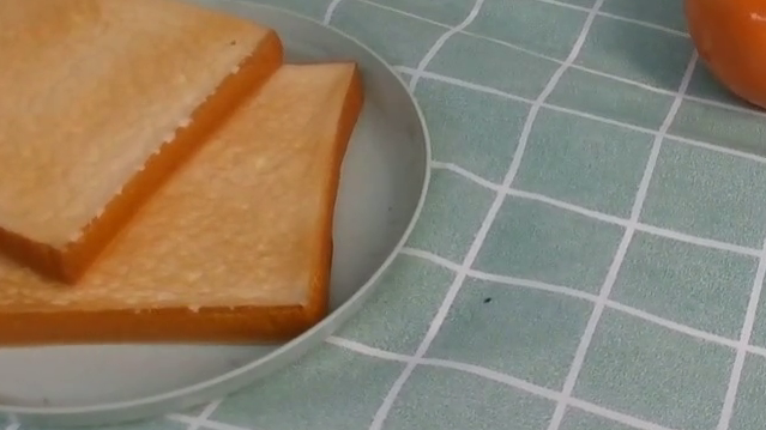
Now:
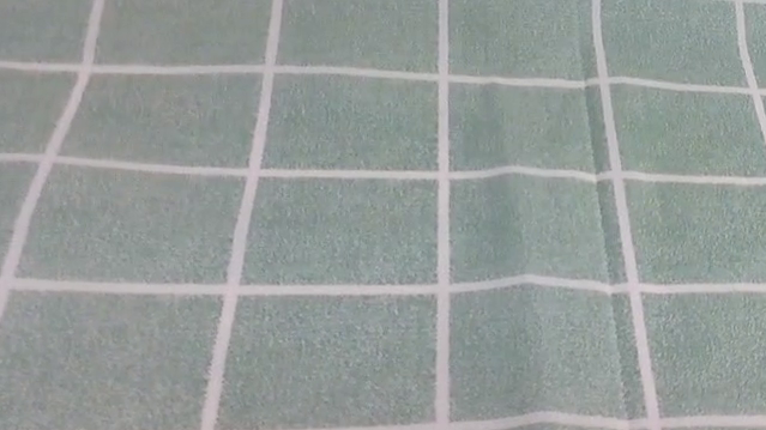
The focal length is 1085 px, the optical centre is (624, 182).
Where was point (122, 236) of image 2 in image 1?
[645, 381]
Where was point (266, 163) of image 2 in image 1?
[753, 340]
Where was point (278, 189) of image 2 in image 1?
[760, 367]
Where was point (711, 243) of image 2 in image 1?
out of view
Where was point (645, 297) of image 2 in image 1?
out of view
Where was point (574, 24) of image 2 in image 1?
out of view
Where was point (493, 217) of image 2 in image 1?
out of view
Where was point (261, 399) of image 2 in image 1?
out of view
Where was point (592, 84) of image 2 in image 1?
out of view
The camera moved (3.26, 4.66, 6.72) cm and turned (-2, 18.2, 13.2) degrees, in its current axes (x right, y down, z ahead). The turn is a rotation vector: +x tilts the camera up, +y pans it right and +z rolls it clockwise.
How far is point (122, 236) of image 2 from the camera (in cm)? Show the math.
Same point in image 1: (645, 381)
Lens distortion: small
Corrected for the turn = (645, 381) rotated by (2, -18.2, -13.2) degrees = (338, 379)
Parallax in x = 338 − 122 = 216 px
Pixels from centre = 338 − 624 = -286 px
Depth = (focal length × move right − pixels from centre × move ahead) / parallax = (1085 × 3.26 − (-286) × 6.72) / 216 = (3537.1 − (-1921.92)) / 216 = 5459.02 / 216 = 25.3 cm
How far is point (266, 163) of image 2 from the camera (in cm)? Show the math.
Same point in image 1: (753, 340)
Lens distortion: small
Corrected for the turn = (753, 340) rotated by (2, -18.2, -13.2) degrees = (437, 309)
Parallax in x = 437 − 266 = 171 px
Pixels from centre = 437 − 624 = -187 px
Depth = (focal length × move right − pixels from centre × move ahead) / parallax = (1085 × 3.26 − (-187) × 6.72) / 171 = (3537.1 − (-1256.64)) / 171 = 4793.74 / 171 = 28.0 cm
